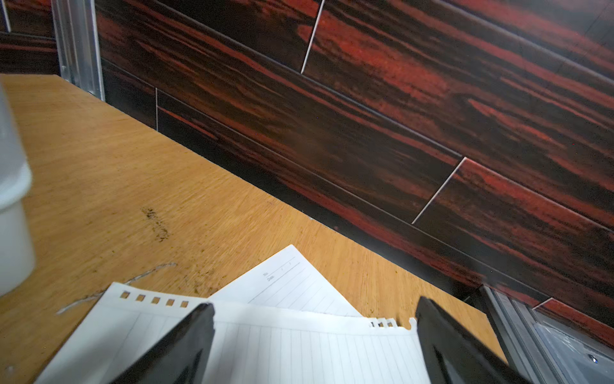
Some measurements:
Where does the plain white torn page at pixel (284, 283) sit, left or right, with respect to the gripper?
left
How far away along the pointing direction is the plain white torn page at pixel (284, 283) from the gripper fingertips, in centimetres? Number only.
8.3
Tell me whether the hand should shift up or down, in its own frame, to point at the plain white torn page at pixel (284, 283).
down
